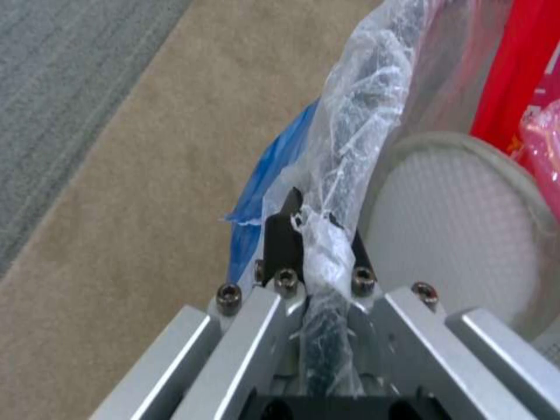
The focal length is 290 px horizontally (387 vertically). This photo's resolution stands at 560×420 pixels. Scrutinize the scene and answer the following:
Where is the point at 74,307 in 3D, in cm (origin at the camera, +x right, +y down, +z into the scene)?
(-27.0, 9.4, 36.9)

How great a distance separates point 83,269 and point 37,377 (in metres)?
0.105

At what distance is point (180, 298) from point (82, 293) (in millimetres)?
127

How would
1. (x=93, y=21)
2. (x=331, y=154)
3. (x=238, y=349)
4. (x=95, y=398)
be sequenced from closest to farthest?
(x=238, y=349)
(x=331, y=154)
(x=95, y=398)
(x=93, y=21)

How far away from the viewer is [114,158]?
0.464 metres

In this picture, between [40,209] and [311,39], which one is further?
[311,39]

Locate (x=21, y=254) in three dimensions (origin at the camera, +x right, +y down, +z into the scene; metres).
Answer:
(-0.351, 0.043, 0.381)

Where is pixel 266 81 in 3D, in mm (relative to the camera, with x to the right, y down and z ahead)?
(-28, -208, 608)

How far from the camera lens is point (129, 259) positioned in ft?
1.337

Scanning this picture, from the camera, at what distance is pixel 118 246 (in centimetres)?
41.2

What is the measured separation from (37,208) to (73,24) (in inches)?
12.64

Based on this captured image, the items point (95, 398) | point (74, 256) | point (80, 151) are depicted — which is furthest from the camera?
point (80, 151)

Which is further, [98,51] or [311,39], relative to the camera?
[311,39]

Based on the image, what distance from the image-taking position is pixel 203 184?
482mm

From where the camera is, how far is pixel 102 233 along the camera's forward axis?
0.414 meters

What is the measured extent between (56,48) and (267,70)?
0.403 metres

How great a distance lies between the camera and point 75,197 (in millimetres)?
426

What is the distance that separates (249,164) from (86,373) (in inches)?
12.92

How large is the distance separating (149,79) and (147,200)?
0.207 m

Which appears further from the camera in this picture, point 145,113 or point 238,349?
point 145,113

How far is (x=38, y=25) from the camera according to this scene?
21.27 inches

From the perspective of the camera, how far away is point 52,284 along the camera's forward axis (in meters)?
0.374

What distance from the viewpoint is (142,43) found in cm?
58.0
